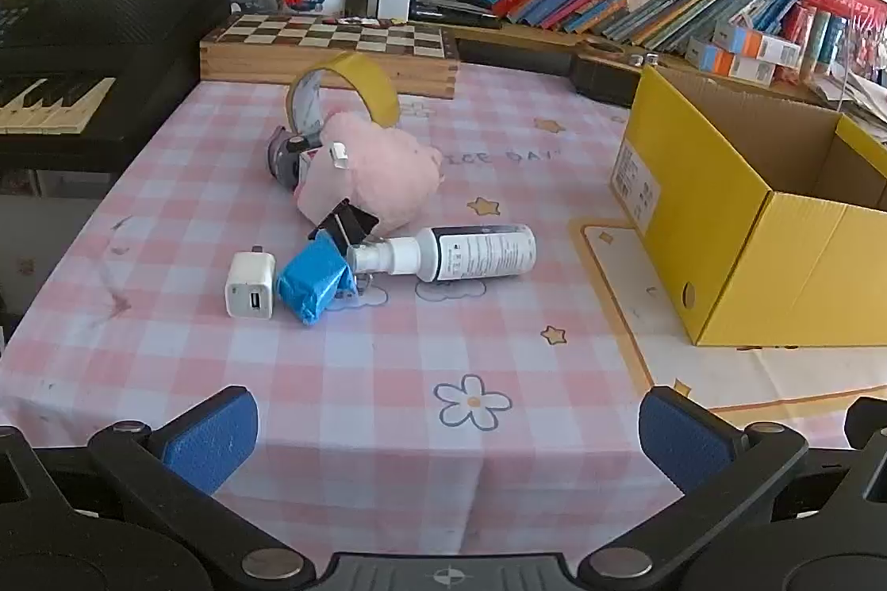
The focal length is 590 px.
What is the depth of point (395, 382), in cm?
30.8
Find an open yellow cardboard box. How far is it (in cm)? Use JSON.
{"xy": [809, 239], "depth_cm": 31.3}
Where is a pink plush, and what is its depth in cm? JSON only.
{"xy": [373, 176], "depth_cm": 36.6}
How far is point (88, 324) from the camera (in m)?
0.302
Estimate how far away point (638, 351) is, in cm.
35.3
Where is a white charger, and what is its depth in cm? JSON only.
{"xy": [250, 285], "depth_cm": 31.7}
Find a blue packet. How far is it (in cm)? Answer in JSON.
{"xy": [311, 281], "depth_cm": 32.6}
